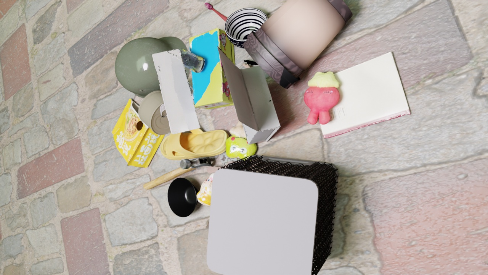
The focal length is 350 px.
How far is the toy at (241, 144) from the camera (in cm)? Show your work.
Edges: (241, 124), (241, 158)
Physical span across the line of sight ≈ 9.8 cm
Apparent span = 158 - 124 = 34 px
Distance = focal length * physical span / apparent span = 350 * 9.8 / 34 = 100.9 cm
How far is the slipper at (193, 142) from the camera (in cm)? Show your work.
Edges: (160, 145), (227, 138)
Physical span across the line of sight ≈ 20.8 cm
Apparent span = sqrt((227 - 160)^2 + (145 - 138)^2) = 67 px
Distance = focal length * physical span / apparent span = 350 * 20.8 / 67 = 108.7 cm
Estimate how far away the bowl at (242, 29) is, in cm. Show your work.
Edges: (259, 9), (231, 42)
Physical span across the line of sight ≈ 12.1 cm
Apparent span = sqrt((259 - 231)^2 + (42 - 9)^2) = 43 px
Distance = focal length * physical span / apparent span = 350 * 12.1 / 43 = 98.5 cm
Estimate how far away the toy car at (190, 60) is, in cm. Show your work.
Edges: (178, 49), (205, 61)
Physical span across the line of sight ≈ 8.5 cm
Apparent span = sqrt((205 - 178)^2 + (61 - 49)^2) = 30 px
Distance = focal length * physical span / apparent span = 350 * 8.5 / 30 = 99.2 cm
